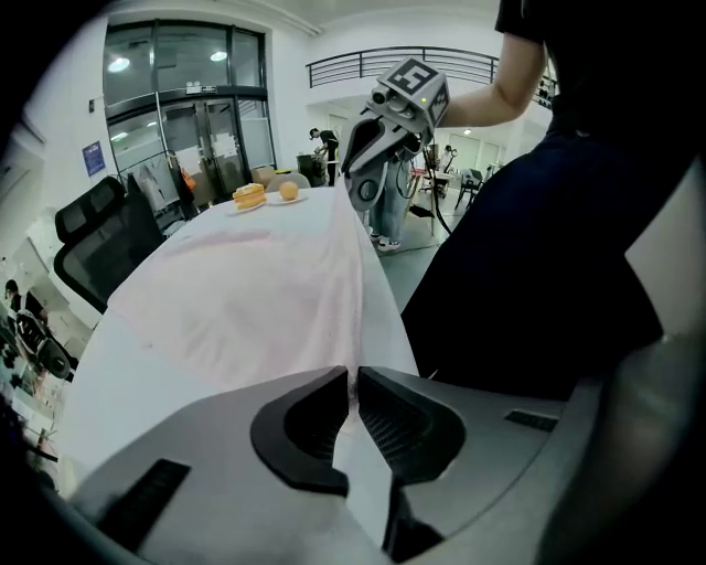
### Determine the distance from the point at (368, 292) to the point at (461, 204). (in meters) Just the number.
4.231

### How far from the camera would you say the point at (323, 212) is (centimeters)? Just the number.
44.7

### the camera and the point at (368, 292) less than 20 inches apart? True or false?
True

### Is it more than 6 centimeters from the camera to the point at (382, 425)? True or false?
True

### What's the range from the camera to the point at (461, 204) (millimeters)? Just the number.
3174

